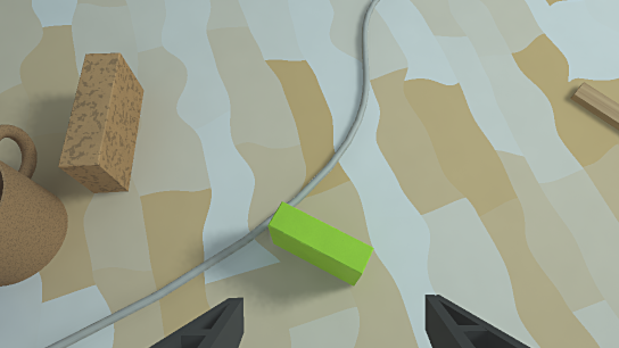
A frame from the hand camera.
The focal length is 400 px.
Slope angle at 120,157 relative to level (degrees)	90
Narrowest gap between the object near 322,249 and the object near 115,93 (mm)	132
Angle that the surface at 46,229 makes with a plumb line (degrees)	1
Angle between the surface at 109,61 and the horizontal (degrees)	0
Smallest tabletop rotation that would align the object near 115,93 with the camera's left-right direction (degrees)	87
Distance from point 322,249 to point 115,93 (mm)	209
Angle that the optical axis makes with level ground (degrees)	67
